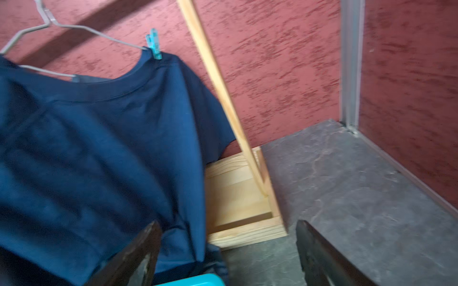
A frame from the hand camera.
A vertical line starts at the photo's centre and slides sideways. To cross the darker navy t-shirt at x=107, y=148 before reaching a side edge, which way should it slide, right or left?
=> left
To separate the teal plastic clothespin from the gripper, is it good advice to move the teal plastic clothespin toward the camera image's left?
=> yes
